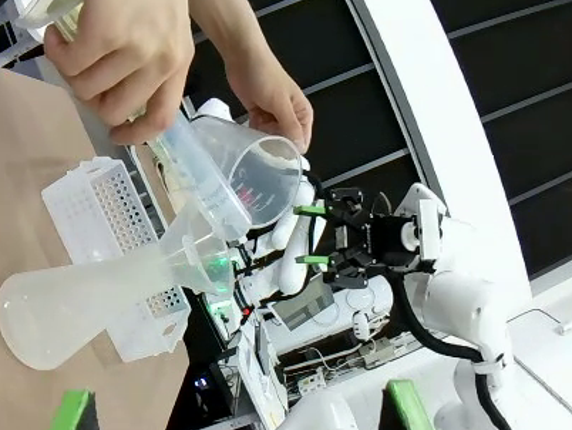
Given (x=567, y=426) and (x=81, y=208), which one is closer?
(x=81, y=208)

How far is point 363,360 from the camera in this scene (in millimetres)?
4607

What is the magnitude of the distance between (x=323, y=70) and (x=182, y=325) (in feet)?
11.41

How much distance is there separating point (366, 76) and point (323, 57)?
36.5 cm

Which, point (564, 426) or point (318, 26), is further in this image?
point (318, 26)

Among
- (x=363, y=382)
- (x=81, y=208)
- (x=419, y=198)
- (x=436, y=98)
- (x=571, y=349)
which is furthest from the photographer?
(x=363, y=382)

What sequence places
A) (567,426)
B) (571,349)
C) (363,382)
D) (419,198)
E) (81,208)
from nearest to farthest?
(81,208), (419,198), (567,426), (571,349), (363,382)

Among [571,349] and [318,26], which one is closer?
[571,349]

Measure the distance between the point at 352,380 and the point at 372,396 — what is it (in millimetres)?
433

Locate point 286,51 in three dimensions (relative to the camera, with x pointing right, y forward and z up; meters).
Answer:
(0.020, 3.947, 1.290)

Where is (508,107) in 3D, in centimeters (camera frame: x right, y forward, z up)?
(183.9, 393.5, 90.2)

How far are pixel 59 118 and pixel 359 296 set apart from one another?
2.86 metres

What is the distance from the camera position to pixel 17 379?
1.357ft

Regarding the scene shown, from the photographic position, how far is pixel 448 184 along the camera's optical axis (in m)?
3.93

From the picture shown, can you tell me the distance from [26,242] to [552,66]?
14.503ft

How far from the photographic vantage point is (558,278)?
4.16 meters

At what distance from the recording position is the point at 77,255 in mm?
647

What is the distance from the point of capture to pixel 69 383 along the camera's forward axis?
0.50 meters

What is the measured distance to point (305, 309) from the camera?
3.23m

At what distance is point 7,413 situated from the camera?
374mm

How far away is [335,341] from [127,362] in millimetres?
4137

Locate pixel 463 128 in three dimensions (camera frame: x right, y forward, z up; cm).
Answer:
(139.6, 387.1, 68.8)

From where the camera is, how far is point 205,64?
12.962ft
